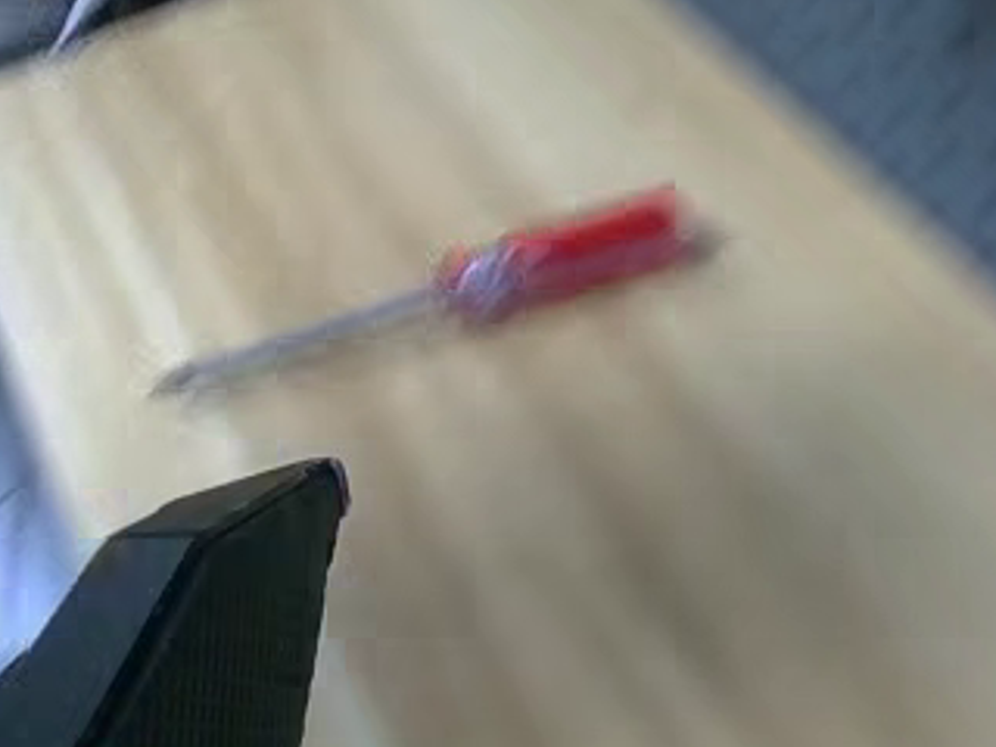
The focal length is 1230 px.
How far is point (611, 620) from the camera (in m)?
0.34
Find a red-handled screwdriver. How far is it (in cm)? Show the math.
Position in the image: (555, 263)
Edges: (161, 381), (691, 220)
Apparent span = √((691 − 161)² + (381 − 220)²) = 554 px
True span ≈ 18.6 cm
Distance from the camera = focal length × true span / apparent span = 1230 × 18.6 / 554 = 41.3 cm
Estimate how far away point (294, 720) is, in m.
0.09
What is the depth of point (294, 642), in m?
0.09
